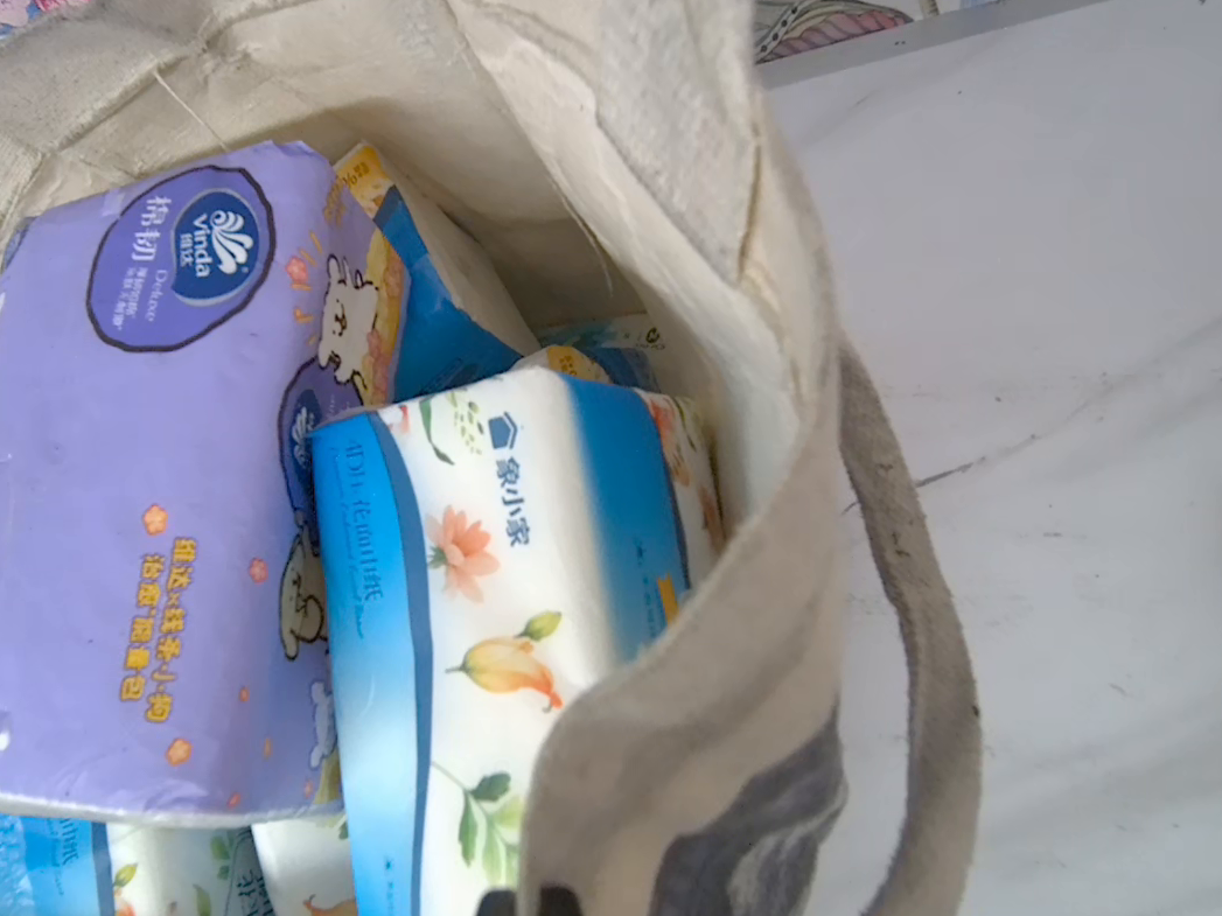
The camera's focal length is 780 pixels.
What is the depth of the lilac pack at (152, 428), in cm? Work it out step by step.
Physical span ~ 13.2 cm
Opposite edges: (90, 819), (195, 165)
Span in the image = sqrt((195 - 90)**2 + (819 - 165)**2) = 662 px
Depth = focal length * physical span / span in the image = 780 * 13.2 / 662 = 15.6 cm
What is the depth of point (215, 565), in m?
0.154
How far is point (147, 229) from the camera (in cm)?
18.0
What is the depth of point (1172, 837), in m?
0.269
